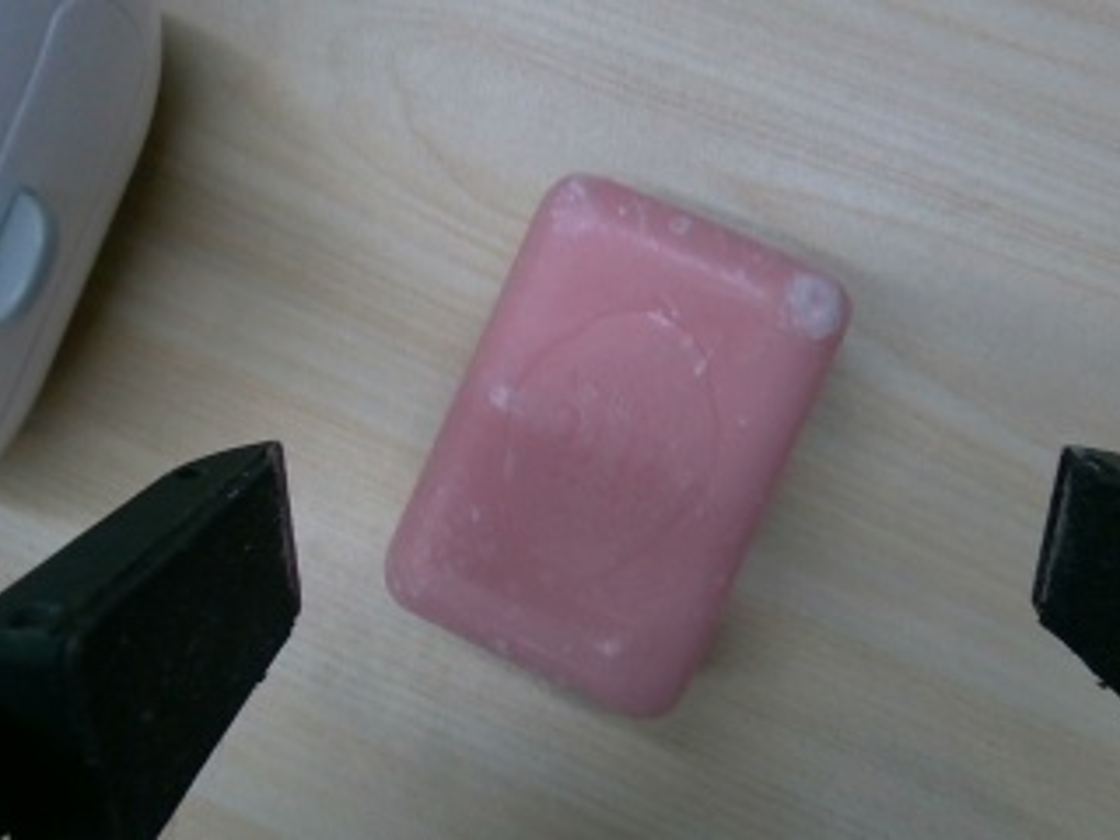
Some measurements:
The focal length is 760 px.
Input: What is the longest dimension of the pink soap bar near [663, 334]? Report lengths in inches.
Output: 2.9
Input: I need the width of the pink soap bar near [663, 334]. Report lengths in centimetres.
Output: 5.0
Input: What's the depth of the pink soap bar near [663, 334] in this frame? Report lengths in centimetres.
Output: 11.4
